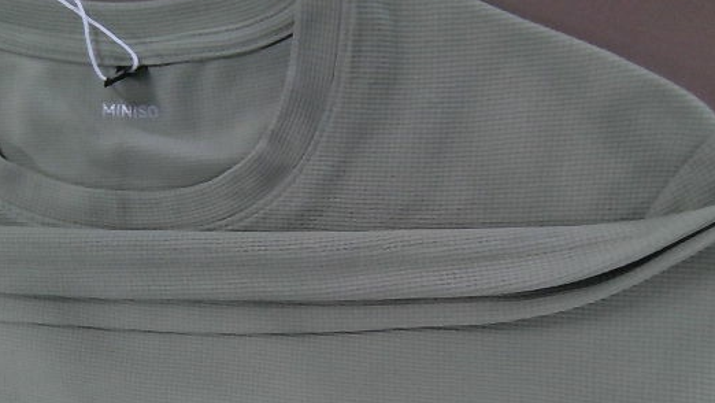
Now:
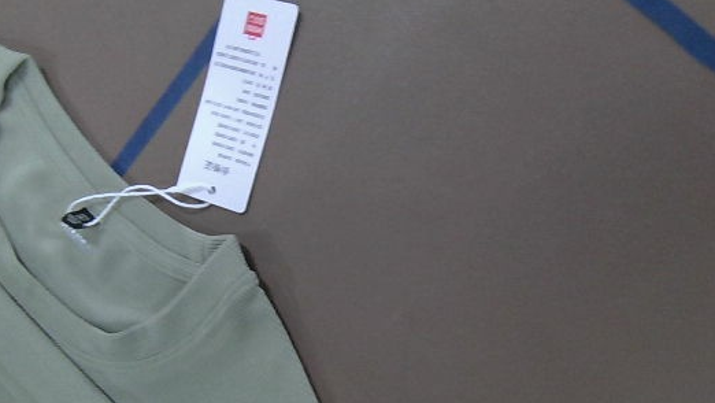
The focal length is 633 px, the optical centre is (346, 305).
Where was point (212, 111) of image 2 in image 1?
out of view
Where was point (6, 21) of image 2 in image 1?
out of view
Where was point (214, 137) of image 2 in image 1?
out of view
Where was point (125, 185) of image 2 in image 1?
out of view
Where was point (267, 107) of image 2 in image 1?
out of view
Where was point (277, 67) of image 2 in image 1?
out of view
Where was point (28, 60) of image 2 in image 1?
out of view
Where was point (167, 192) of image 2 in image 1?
out of view
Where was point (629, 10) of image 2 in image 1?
out of view
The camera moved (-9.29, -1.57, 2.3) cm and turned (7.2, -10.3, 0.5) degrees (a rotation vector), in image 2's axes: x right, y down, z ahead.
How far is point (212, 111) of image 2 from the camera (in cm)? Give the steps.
Match in image 1: out of view, so can't triangulate
Depth ~ 30.9 cm
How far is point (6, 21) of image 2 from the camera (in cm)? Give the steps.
Match in image 1: out of view, so can't triangulate
Depth ~ 35.1 cm
